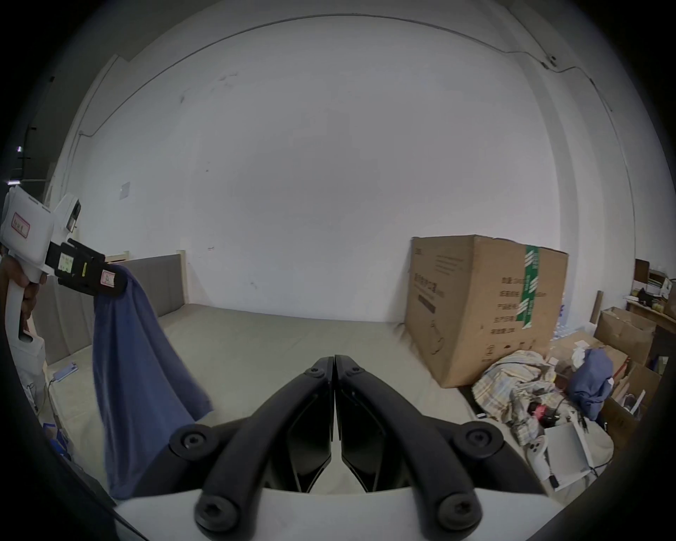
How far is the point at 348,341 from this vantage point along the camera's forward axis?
0.869 metres

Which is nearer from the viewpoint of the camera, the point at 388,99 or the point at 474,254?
the point at 474,254

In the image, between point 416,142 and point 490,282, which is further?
point 416,142

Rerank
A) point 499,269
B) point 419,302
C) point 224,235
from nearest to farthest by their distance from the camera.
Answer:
point 499,269, point 419,302, point 224,235

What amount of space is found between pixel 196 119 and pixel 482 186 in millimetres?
2152

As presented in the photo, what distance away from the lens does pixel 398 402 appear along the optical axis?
62mm

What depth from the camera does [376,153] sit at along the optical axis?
100.3cm

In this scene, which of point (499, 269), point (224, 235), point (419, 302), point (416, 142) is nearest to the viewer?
point (499, 269)

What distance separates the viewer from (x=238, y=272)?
1.161 metres

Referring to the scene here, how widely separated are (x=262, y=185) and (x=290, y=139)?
33.2 cm

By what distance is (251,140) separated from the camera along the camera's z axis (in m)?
1.035

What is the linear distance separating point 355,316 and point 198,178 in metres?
1.424

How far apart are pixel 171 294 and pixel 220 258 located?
442mm

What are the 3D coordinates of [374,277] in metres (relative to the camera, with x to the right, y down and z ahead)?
(0.206, 0.037, 1.111)

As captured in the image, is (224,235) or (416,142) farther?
(224,235)

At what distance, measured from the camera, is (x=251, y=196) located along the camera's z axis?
3.573 ft

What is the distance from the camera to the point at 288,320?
108.2 centimetres

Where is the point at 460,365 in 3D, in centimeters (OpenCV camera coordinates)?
(38.8, 29.9, 51.4)

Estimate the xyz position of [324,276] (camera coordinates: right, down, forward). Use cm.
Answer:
(-8.0, 3.1, 112.8)

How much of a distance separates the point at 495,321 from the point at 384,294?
67.7 cm

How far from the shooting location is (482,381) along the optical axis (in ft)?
1.464

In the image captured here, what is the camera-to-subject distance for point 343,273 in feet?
3.670

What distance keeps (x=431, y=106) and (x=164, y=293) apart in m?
2.097
